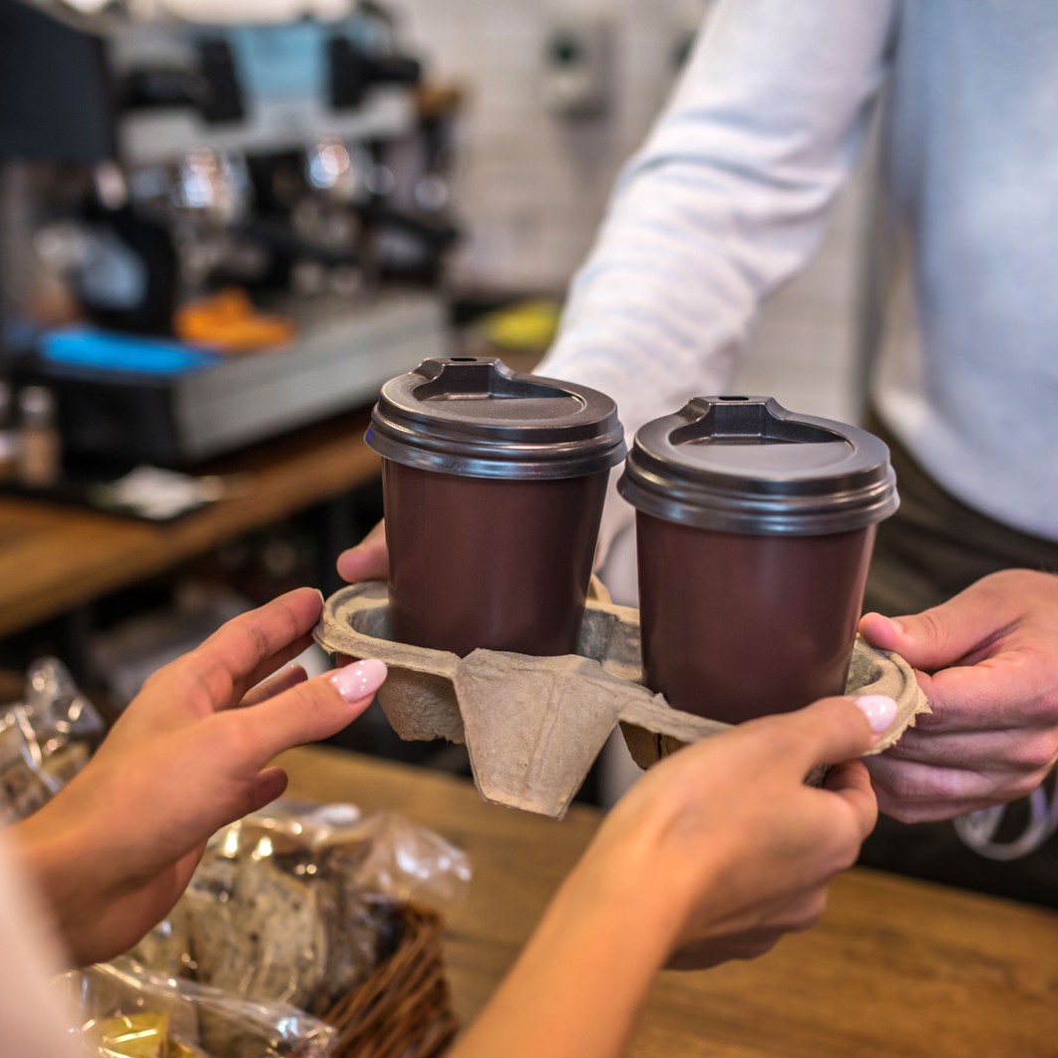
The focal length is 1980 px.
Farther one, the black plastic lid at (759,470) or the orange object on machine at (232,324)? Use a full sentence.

Given the black plastic lid at (759,470) and the orange object on machine at (232,324), the farther one from the lens is the orange object on machine.

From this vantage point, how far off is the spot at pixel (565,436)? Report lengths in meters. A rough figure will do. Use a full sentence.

The camera sees the spot at pixel (565,436) at a depth of 0.68 m.

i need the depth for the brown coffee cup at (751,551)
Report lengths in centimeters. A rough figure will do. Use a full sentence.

The brown coffee cup at (751,551) sits 65 cm from the camera.

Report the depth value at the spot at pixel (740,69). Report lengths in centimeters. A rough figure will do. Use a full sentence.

In camera coordinates, the spot at pixel (740,69) has a depth of 99 cm.

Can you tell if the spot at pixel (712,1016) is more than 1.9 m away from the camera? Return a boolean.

False

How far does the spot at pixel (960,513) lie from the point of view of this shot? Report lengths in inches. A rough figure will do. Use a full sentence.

Looking through the camera, the spot at pixel (960,513) is about 42 in away.

